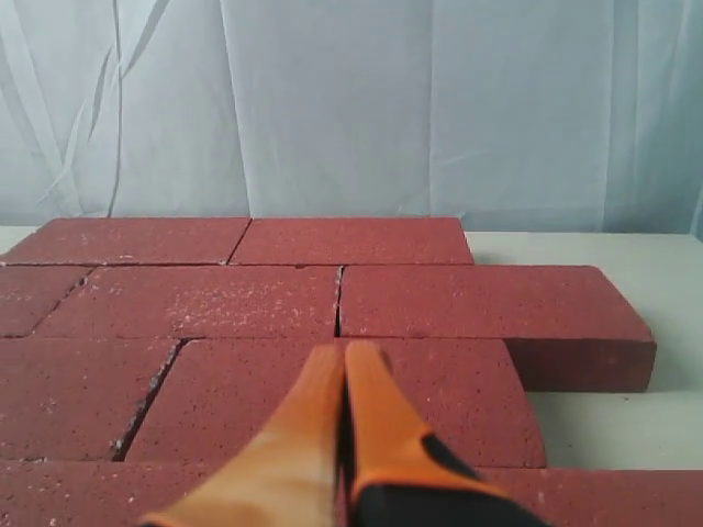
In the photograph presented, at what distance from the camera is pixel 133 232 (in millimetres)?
593

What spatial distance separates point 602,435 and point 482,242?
1.039ft

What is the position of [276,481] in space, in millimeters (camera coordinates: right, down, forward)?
(-9, 30, 67)

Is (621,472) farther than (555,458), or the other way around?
(555,458)

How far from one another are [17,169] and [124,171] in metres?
0.155

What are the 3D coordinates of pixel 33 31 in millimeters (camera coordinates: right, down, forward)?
(-392, -259, 676)

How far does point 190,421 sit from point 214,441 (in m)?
0.025

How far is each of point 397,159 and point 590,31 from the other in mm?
262

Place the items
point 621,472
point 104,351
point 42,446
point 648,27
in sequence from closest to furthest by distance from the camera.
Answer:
point 621,472, point 42,446, point 104,351, point 648,27

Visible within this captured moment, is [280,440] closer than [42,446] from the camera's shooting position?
Yes

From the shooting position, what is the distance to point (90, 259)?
534 mm

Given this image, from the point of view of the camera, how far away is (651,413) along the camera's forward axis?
399mm

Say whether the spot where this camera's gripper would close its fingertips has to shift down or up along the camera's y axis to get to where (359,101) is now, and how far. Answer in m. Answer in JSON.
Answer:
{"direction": "up", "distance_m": 0.204}

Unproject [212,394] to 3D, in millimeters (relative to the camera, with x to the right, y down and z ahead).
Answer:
(-89, 100, 351)

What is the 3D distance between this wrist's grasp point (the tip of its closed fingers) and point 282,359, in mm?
272

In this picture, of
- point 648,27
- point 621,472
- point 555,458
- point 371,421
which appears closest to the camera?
point 371,421

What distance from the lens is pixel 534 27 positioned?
0.623 meters

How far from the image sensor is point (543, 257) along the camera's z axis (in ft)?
2.059

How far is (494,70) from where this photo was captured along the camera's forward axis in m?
0.645

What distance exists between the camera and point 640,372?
1.346ft

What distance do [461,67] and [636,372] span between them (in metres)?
0.394

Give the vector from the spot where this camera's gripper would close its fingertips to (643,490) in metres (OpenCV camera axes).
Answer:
(0.146, 0.092, 0.152)

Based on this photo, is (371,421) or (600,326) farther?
(600,326)

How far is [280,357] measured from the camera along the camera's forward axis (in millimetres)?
386

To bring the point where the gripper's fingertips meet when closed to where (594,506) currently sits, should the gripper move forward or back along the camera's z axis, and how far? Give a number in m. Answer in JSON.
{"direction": "forward", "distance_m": 0.144}

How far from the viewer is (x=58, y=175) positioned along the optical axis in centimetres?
75.4

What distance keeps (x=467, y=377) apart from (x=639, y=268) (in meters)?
0.339
